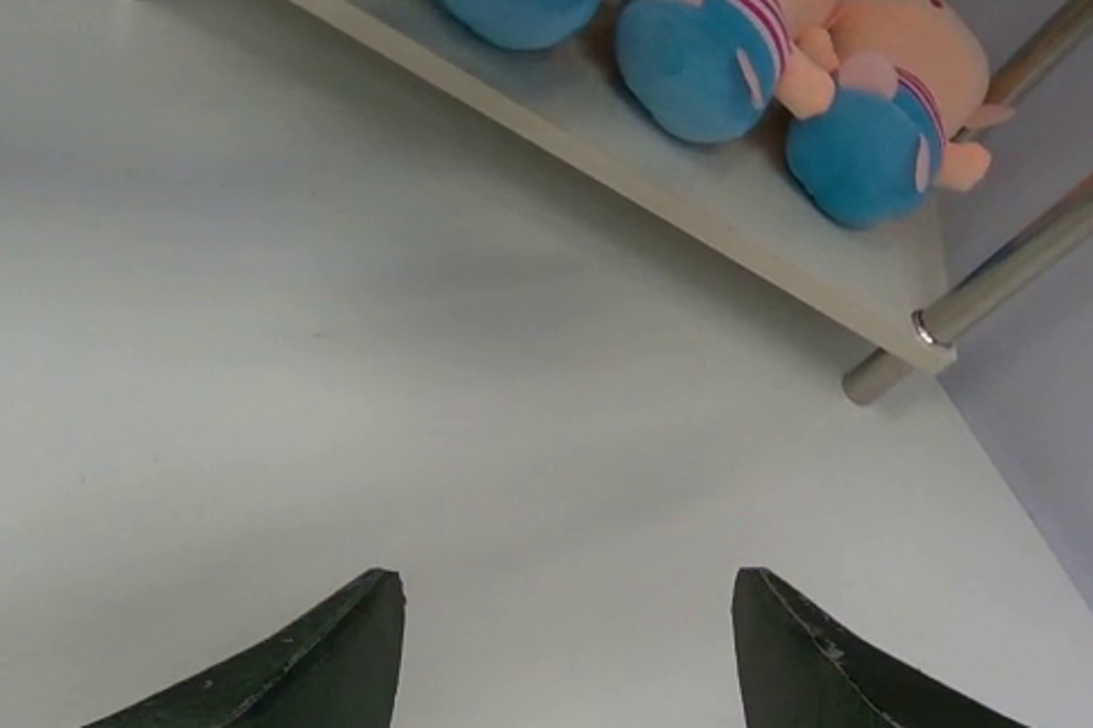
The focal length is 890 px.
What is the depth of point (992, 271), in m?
0.48
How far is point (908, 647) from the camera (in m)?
0.47
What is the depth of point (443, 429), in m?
0.39
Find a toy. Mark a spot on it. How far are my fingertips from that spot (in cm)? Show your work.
Where the fingertips would meet: at (567, 590), depth ~ 14.9 cm
Toy: at (869, 157), depth ~ 48.5 cm
Ahead = object depth - fingertip depth = 48.5 - 14.9 = 33.6 cm
Right of the fingertips ~ 15.7 cm
Down from the fingertips ~ -19.1 cm
Distance = sqrt(ahead**2 + right**2 + down**2) = sqrt(33.6**2 + 15.7**2 + (-19.1)**2) = 41.7 cm
